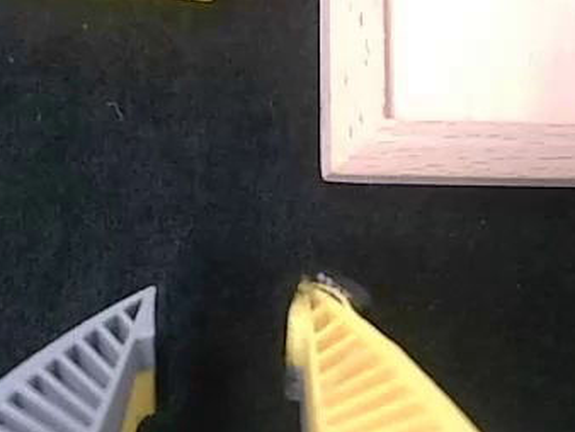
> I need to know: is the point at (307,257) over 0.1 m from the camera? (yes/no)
yes
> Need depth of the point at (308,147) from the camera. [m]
0.140 m
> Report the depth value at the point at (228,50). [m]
0.139 m
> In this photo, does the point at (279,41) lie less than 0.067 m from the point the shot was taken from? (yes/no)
no
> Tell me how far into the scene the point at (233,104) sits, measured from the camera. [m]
0.139 m
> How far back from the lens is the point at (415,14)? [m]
0.142 m
